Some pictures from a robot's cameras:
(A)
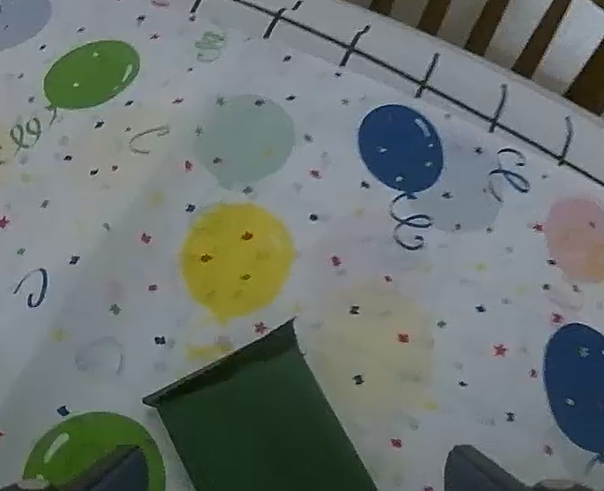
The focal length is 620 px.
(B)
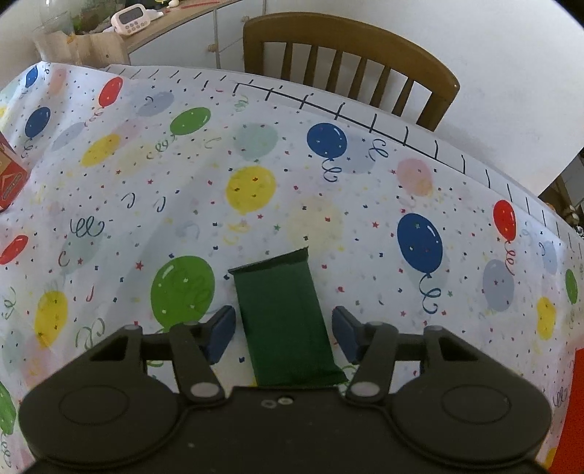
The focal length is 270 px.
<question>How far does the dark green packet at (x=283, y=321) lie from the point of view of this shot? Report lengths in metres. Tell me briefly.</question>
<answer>Estimated at 0.158 m.</answer>
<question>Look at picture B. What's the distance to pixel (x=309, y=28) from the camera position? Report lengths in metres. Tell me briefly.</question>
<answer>Around 0.412 m.</answer>
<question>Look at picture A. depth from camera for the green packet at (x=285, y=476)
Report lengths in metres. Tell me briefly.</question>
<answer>About 0.168 m.</answer>
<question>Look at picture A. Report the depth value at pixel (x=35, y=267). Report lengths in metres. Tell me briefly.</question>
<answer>0.200 m, roughly.</answer>
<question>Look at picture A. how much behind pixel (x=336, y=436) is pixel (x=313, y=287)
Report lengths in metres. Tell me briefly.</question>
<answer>About 0.038 m.</answer>
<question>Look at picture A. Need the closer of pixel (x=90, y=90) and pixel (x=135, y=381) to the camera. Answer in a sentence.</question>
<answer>Pixel (x=135, y=381) is in front.</answer>
